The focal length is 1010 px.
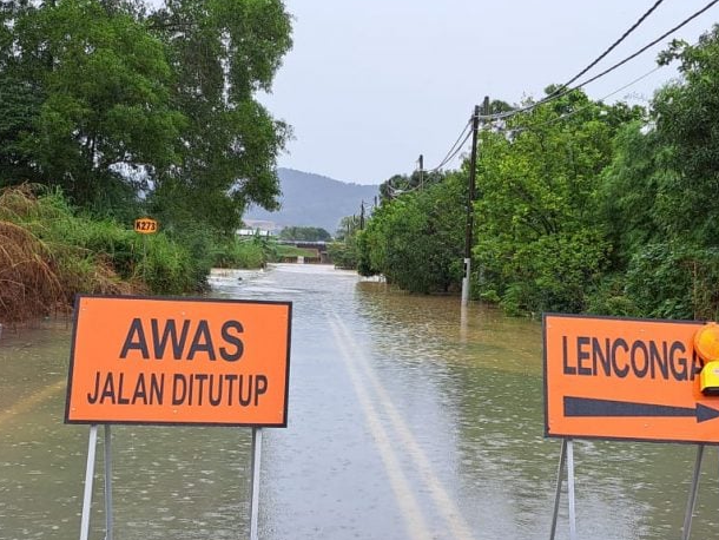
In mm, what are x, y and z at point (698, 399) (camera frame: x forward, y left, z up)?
(5215, -1783, -679)

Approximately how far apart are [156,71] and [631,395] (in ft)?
94.1

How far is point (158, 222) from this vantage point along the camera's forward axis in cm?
3592

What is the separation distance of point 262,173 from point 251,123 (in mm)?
2230

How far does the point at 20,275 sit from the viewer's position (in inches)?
667

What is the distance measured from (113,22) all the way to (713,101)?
2099 centimetres

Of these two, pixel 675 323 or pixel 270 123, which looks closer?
pixel 675 323

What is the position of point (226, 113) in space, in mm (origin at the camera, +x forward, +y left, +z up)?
(37991, 4920, 5801)

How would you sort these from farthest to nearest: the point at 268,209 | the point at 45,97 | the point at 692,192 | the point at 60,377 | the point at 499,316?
the point at 268,209 > the point at 45,97 > the point at 499,316 > the point at 692,192 > the point at 60,377

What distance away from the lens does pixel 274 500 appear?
21.9 ft

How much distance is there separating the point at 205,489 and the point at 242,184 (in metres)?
33.5

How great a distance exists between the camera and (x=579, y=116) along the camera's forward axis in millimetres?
34570

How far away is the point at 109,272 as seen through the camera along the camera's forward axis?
23.3m

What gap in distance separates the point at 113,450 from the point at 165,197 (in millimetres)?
29393

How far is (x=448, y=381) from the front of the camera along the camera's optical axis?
12.9m

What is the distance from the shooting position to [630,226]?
2641 cm

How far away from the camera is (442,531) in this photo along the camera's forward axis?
604 centimetres

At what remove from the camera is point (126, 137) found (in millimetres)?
31478

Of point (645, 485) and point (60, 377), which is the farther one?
point (60, 377)

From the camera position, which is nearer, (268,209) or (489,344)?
(489,344)

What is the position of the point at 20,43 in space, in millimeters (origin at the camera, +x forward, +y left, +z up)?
(34930, 11446, 7662)

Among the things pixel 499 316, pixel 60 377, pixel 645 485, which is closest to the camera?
pixel 645 485

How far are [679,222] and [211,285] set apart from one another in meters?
23.9
